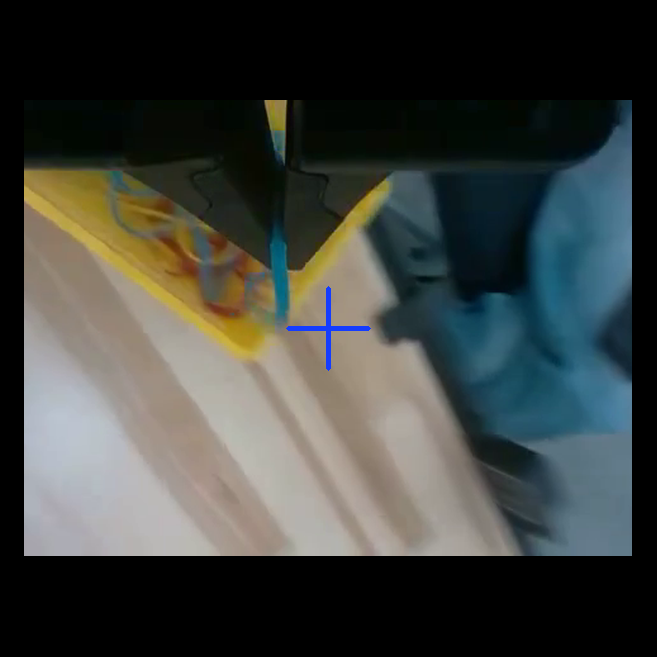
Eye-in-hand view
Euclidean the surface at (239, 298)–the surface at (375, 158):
19.1 cm
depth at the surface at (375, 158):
3.5 cm
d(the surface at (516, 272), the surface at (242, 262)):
54.4 cm
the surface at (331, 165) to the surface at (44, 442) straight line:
23.6 cm
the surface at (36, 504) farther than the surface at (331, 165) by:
17.3 cm
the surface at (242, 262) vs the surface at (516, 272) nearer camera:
the surface at (242, 262)
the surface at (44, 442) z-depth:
20.7 cm
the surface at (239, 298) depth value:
22.0 cm
